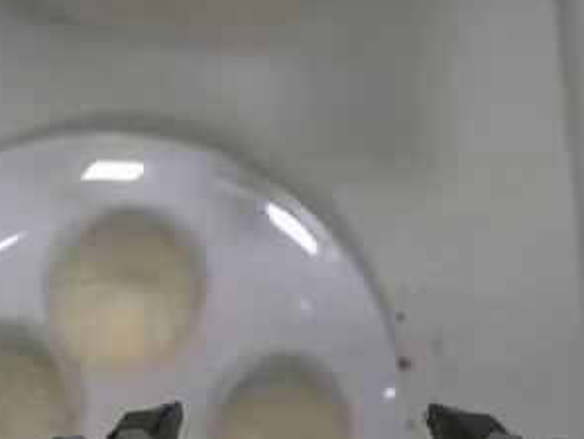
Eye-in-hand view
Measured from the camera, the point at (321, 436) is thirty-five centimetres away.
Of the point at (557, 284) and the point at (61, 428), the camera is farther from the point at (557, 284).
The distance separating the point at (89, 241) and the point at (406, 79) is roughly twenty-one centimetres.
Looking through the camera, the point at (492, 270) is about forty centimetres away.
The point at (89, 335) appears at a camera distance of thirty-three centimetres.
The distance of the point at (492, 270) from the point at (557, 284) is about five centimetres.
